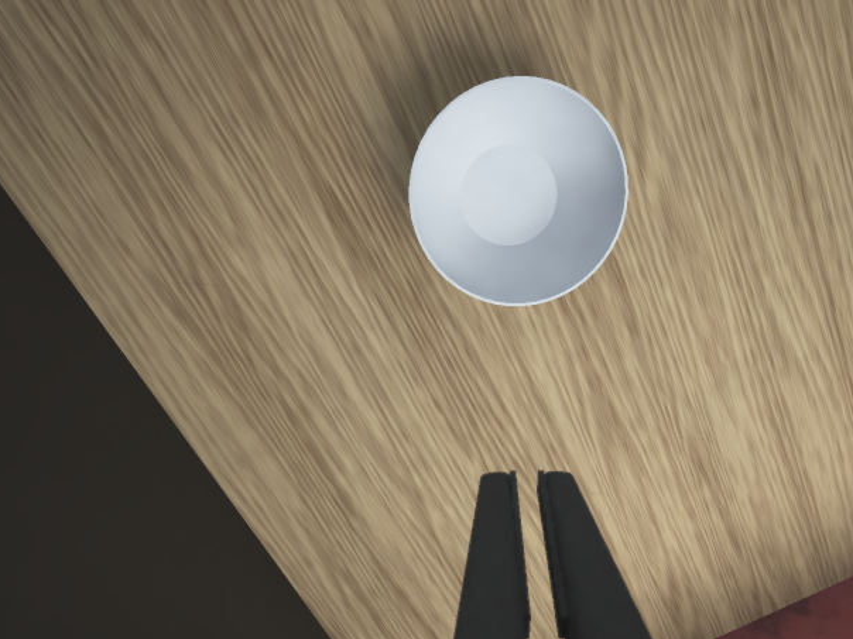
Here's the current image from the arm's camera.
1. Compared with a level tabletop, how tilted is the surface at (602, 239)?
64 degrees
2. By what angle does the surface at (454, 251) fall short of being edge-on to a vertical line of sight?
39 degrees
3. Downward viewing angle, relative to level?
76 degrees
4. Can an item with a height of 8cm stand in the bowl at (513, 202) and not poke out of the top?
no
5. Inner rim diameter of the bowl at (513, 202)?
12cm
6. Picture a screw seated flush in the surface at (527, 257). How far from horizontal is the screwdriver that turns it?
45 degrees
